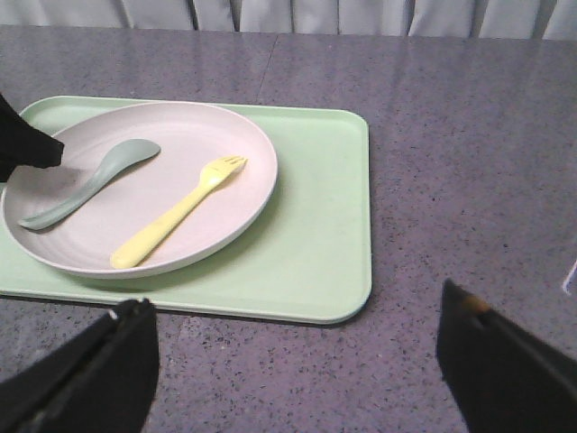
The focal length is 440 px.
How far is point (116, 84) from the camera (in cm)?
55.8
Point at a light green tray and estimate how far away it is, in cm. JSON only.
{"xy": [299, 265], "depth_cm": 33.3}
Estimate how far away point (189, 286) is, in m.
0.322
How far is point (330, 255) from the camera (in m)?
0.340
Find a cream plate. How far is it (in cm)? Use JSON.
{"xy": [195, 134], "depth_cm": 45.3}
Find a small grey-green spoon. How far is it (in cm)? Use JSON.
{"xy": [132, 151], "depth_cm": 41.9}
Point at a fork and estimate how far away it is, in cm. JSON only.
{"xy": [132, 252], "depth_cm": 33.9}
